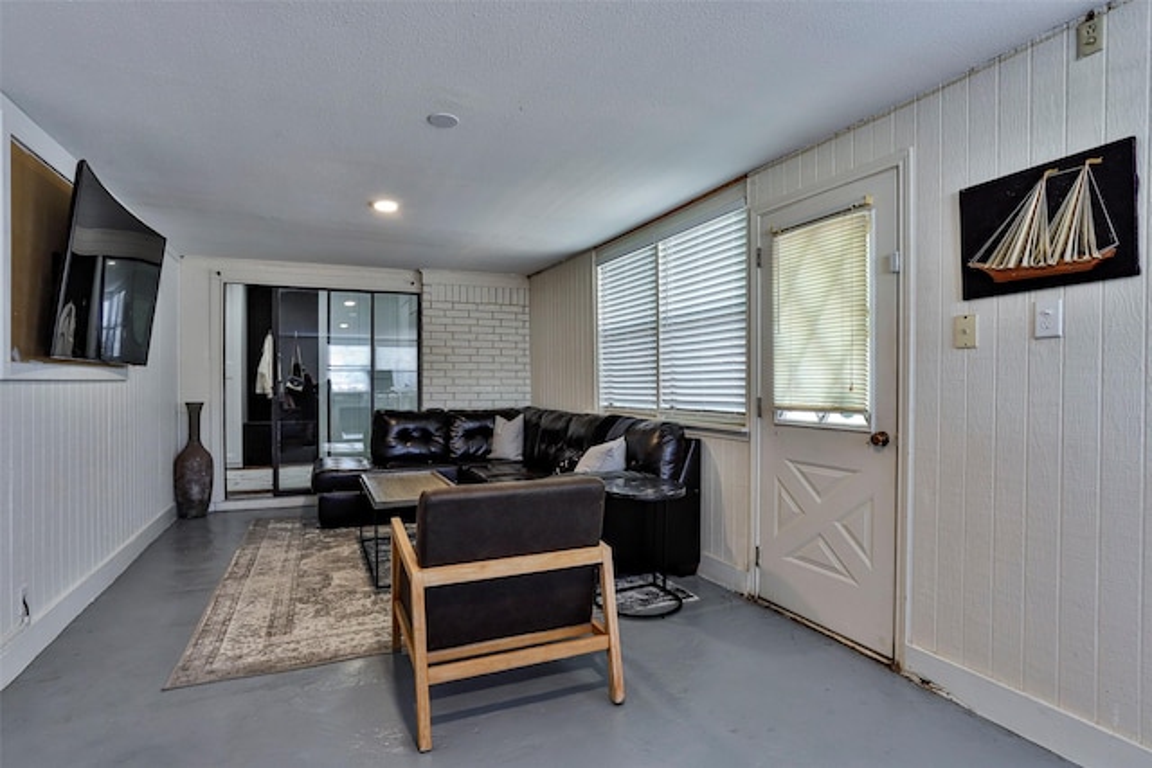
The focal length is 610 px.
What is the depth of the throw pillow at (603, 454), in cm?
380.5
